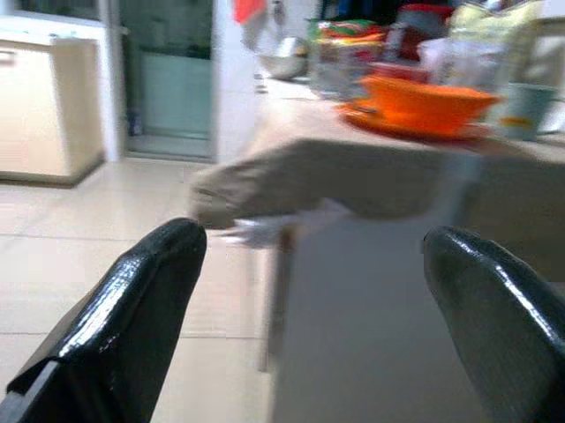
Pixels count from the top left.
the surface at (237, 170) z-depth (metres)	0.39
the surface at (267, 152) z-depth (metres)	0.39
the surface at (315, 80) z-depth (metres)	0.78
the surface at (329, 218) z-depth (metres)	0.43
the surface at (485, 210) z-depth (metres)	0.45
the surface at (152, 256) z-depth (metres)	0.07
